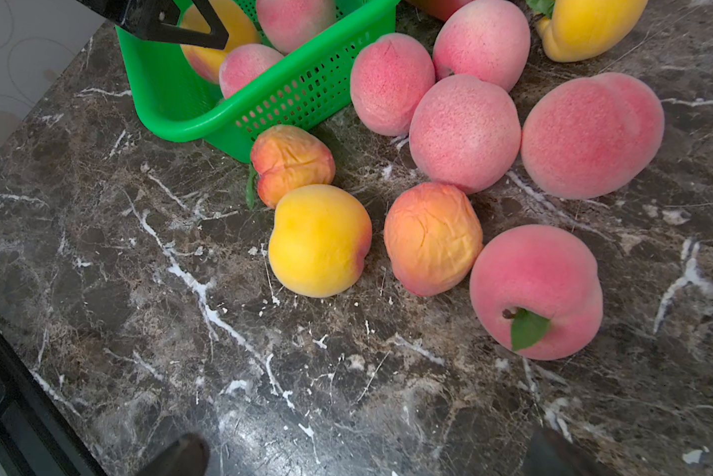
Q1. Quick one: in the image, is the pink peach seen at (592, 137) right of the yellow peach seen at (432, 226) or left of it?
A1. right

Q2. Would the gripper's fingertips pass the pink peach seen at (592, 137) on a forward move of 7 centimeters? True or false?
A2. false

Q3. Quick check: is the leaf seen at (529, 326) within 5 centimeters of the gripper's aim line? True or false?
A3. false

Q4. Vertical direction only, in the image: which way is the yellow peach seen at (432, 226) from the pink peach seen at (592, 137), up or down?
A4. down

